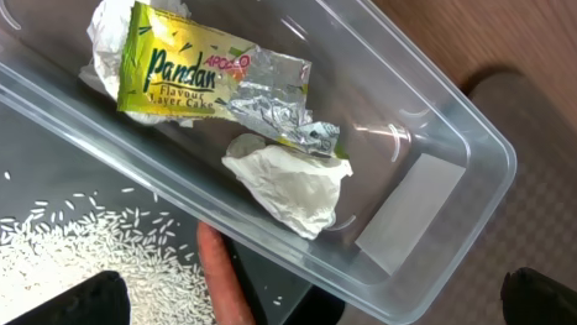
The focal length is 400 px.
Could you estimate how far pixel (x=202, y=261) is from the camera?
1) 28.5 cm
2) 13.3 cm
1
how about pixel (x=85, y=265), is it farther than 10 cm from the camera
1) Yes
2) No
1
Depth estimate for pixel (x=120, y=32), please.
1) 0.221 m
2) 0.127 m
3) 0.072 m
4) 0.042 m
1
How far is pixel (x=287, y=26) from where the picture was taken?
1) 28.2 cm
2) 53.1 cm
1
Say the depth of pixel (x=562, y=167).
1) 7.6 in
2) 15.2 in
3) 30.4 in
2
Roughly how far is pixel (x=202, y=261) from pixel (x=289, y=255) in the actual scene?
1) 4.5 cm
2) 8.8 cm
2
